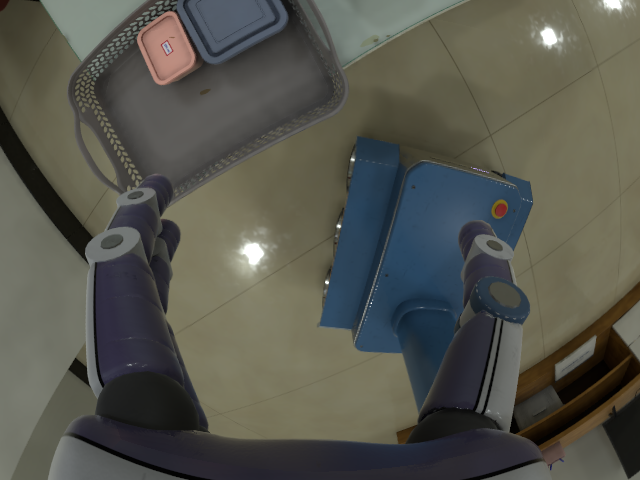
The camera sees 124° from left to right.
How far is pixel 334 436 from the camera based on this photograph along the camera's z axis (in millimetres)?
1655

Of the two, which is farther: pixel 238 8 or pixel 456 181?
pixel 456 181

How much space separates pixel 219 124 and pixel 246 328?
3.070 ft

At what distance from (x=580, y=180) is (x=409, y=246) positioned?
87.7 cm

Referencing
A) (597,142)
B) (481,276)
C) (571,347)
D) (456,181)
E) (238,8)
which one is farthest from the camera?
(571,347)

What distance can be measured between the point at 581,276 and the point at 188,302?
182.4cm

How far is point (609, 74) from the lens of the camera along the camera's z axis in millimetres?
603

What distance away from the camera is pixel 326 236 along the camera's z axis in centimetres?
93.4

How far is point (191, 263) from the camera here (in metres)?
0.981

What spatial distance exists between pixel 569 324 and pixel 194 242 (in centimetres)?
194.6

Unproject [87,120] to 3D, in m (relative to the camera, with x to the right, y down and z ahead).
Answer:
(-0.331, -0.170, 0.303)

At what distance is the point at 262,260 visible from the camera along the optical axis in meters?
0.975

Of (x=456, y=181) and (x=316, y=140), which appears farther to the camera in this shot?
(x=316, y=140)

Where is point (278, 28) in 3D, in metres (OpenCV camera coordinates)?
(-0.047, -0.241, 0.274)

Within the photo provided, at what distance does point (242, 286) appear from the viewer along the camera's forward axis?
102.9cm

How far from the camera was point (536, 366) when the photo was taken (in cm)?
136.3

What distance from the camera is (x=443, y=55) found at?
0.661 m

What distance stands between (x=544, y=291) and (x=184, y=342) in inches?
66.17

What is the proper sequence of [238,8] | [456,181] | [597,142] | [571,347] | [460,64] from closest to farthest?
1. [238,8]
2. [456,181]
3. [460,64]
4. [597,142]
5. [571,347]

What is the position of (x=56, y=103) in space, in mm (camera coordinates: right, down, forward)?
(-933, -483, 665)

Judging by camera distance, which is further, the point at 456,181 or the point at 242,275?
the point at 242,275

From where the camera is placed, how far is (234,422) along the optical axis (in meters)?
1.568

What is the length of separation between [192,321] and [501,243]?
1.229 meters
